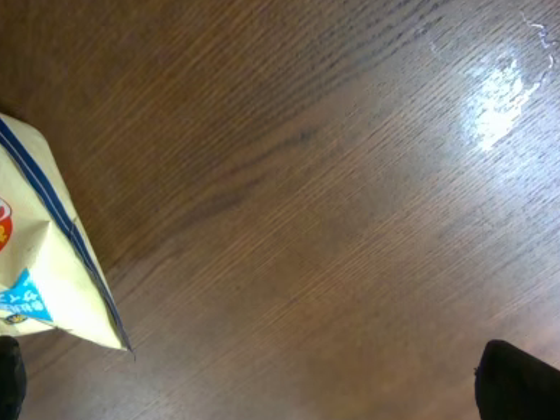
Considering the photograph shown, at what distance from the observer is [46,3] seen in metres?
0.188

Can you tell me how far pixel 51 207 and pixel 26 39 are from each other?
0.243ft

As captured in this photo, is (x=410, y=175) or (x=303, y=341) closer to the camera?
(x=410, y=175)

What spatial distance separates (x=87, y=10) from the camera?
0.628 ft

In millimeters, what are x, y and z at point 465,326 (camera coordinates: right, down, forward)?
(121, 76, 317)

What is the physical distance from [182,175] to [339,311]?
0.430ft

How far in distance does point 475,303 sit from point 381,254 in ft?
0.261

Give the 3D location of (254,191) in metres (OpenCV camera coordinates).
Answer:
(-0.014, -0.010, 0.245)

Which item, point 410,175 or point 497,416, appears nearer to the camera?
point 497,416

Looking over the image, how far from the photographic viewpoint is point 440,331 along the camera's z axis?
0.315 m

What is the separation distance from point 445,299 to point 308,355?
0.093 metres

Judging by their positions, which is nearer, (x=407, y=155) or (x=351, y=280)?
(x=407, y=155)

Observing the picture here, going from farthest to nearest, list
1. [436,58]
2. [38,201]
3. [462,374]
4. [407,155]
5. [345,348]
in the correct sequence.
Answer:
[462,374]
[345,348]
[407,155]
[436,58]
[38,201]

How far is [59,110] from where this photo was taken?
0.209m

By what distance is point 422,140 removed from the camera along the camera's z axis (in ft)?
0.810

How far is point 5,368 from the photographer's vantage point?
0.086 metres

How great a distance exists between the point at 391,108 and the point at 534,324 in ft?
0.630

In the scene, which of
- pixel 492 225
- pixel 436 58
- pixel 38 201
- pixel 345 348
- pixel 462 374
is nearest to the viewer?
pixel 38 201

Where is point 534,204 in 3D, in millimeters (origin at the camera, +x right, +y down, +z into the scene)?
(146, -4, 278)

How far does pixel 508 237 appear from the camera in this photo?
28.6 cm

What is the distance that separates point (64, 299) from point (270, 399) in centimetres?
17.3

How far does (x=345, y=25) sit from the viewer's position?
213mm

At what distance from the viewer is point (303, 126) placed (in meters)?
0.233
